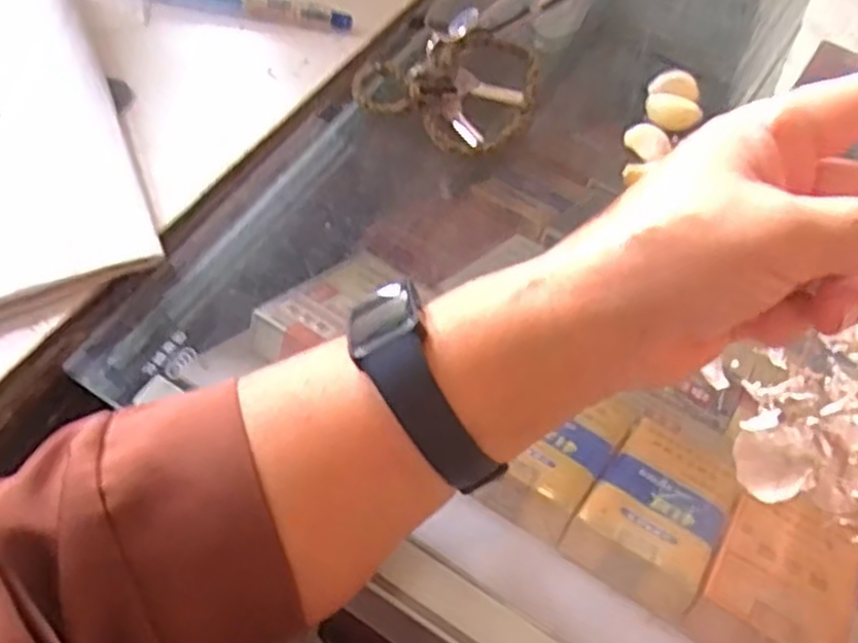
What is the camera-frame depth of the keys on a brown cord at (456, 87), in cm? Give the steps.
Opposite edges: (354, 75), (534, 105)
Physical size parallel to the image plane ≈ 8.9 cm
Size in pixels = sqrt((534 - 354)^2 + (105 - 75)^2) = 182 px
Focal length ≈ 790 px
Depth = focal length * physical size / size in pixels = 790 * 8.9 / 182 = 38.6 cm
